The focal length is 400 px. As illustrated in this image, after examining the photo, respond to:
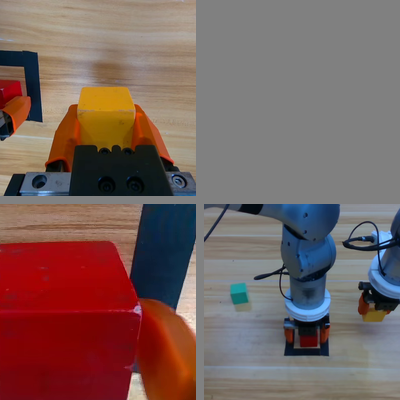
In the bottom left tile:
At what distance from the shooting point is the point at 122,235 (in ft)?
0.45

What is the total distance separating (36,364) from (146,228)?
0.06 meters

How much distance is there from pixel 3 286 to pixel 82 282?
0.073 feet

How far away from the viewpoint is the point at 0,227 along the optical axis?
127 mm

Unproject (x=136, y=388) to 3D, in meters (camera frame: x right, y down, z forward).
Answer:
(0.016, 0.039, 0.184)

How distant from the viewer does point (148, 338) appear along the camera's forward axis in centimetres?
13.2

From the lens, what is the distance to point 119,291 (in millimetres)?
110

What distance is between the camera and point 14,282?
0.11 m

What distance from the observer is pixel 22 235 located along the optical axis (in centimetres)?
13.0

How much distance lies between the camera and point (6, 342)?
0.341ft

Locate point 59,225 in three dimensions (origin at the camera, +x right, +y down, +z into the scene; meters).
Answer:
(-0.013, -0.025, 0.130)

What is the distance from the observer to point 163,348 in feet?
0.40

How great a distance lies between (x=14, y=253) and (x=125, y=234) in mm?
38

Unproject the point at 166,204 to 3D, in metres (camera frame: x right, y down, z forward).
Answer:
(0.021, -0.031, 0.132)

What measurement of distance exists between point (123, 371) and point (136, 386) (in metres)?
0.07

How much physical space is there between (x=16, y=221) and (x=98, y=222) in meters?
0.03

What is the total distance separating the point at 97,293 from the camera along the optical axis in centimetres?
10.9

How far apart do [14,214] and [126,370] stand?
60 mm
